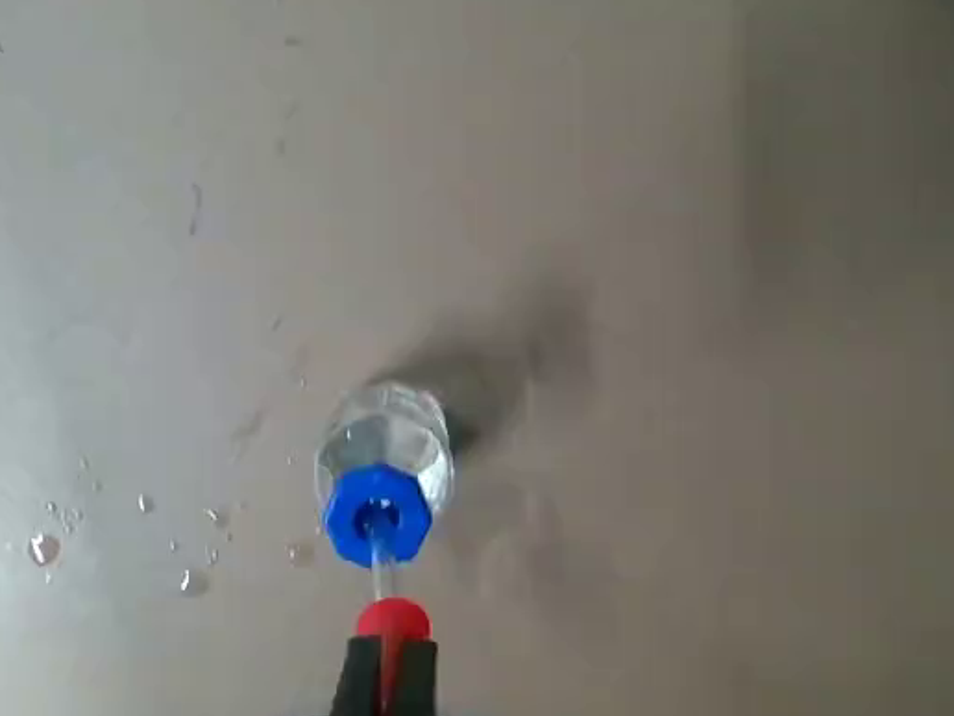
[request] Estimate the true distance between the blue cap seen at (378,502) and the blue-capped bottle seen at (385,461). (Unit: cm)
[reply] 1.5 centimetres
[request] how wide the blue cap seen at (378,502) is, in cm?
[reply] 3.4 centimetres
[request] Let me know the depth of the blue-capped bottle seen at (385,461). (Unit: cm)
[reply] 24.9 centimetres
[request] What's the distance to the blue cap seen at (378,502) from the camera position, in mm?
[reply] 243 millimetres
